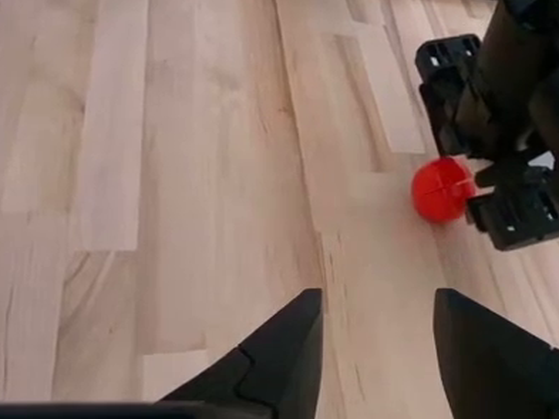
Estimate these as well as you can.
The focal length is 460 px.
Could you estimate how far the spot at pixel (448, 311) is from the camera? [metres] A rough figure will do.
0.09 m
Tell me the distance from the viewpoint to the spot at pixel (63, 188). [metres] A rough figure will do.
0.38 m
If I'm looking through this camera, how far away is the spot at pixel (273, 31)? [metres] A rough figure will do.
0.54 m
